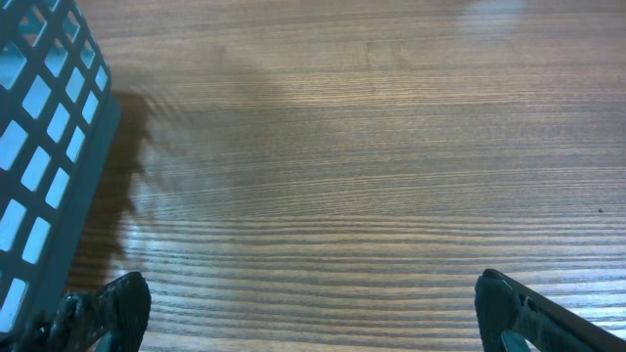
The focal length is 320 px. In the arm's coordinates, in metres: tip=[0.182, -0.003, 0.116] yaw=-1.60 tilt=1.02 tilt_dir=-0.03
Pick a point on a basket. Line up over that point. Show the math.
Basket: pixel (60, 108)
Where the gripper would land: (313, 335)
Gap right in the picture ≈ -0.170 m
Gap up in the picture ≈ 0.127 m
Picture right, in the arm's axes = (cos(yaw), sin(yaw)) = (cos(-1.60), sin(-1.60)) = (-0.029, -1.000)
Picture up, in the arm's axes = (-sin(yaw), cos(yaw)) = (1.000, -0.029)
Move = gap right · picture right + gap up · picture up = -0.170 · (-0.029, -1.000) + 0.127 · (1.000, -0.029) = (0.132, 0.166) m
New position = tip + move = (0.182, -0.003) + (0.132, 0.166) = (0.314, 0.163) m
Distance to move = √(0.132² + 0.166²) = 0.212 m
Lined up to begin with (within 0.02 m)? 0.212 ≥ 0.02, so no
